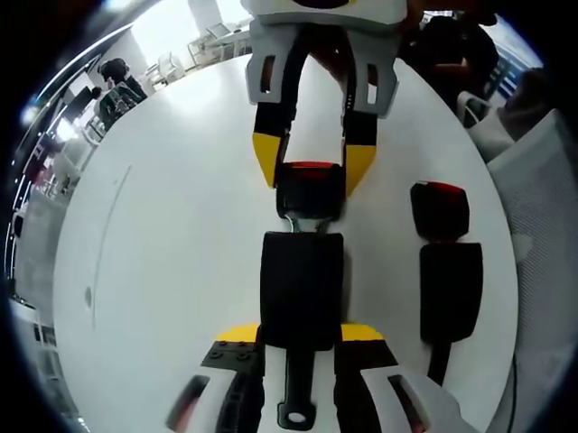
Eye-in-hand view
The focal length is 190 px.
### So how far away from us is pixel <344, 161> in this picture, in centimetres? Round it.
13 centimetres.

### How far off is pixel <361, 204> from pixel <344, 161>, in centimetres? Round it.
4 centimetres.

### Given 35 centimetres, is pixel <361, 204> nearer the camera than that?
Yes.

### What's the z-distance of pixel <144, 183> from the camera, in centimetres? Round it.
19 centimetres.

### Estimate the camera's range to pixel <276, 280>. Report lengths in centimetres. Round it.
10 centimetres.

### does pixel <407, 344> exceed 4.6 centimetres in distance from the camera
Yes.

